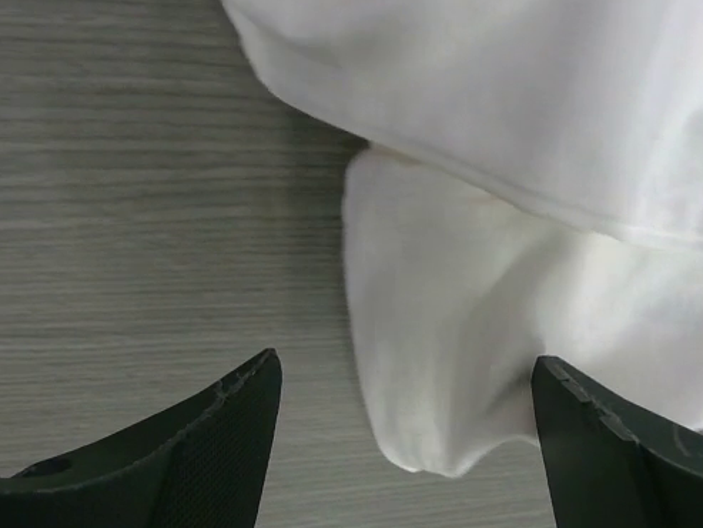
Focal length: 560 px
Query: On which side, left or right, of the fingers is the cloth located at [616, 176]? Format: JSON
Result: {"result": "right"}
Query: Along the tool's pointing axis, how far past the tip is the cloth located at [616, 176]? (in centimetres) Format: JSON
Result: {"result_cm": 2.9}
